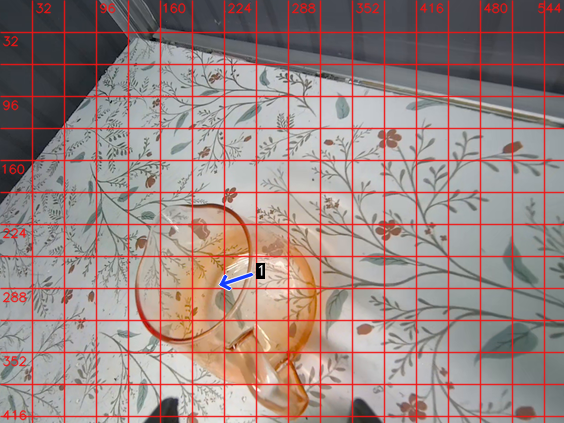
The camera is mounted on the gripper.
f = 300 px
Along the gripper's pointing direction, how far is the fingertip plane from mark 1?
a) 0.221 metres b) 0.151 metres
b
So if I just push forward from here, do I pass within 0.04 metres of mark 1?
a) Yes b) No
b
